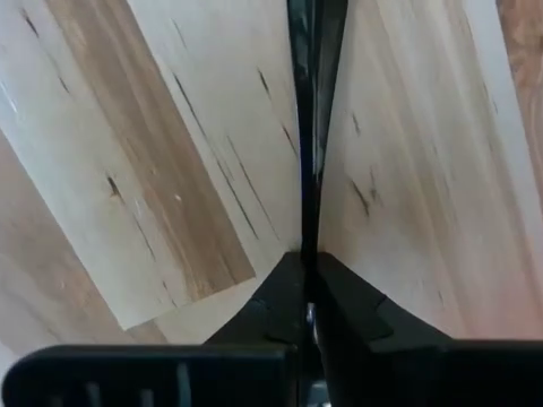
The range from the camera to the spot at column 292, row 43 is 0.084 m.
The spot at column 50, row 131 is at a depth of 0.085 m.
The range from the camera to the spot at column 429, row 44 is 0.086 m.
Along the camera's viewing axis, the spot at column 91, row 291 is 0.096 m out.
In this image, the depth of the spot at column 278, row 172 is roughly 0.092 m.
